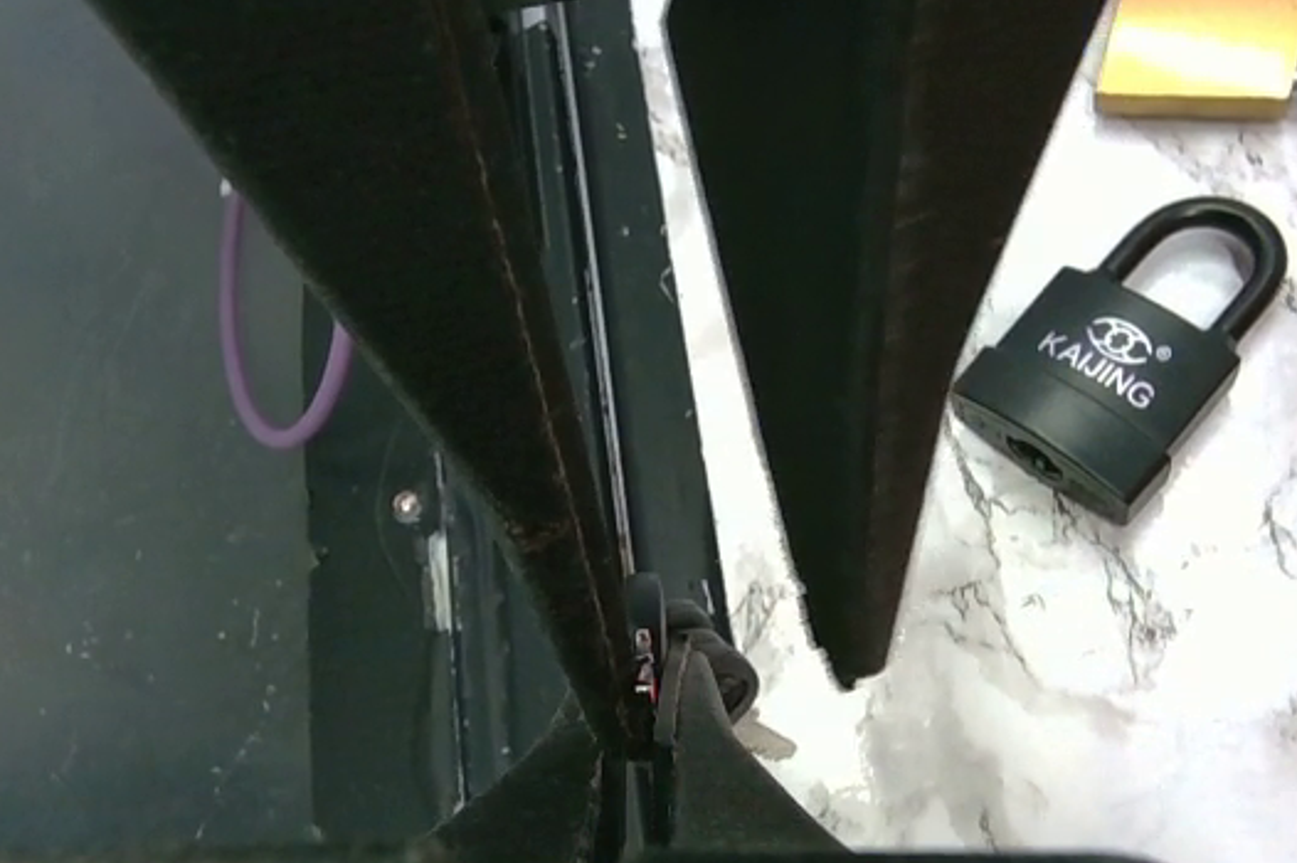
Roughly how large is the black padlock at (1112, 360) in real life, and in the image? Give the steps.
Actual span ≈ 8.9 cm
Opposite edges: (1030, 473), (1230, 201)
Apparent span = √((1230 − 1030)² + (473 − 201)²) = 338 px
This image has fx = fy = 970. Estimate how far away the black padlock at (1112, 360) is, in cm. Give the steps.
Depth = focal length × actual span ÷ apparent span = 970 × 8.9 ÷ 338 = 25.5 cm
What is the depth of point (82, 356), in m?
0.454
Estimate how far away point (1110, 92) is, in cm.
27.4
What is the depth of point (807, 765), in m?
0.274
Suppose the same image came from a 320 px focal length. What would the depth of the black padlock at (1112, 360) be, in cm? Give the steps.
Depth = focal length × actual span ÷ apparent span = 320 × 8.9 ÷ 338 = 8.4 cm
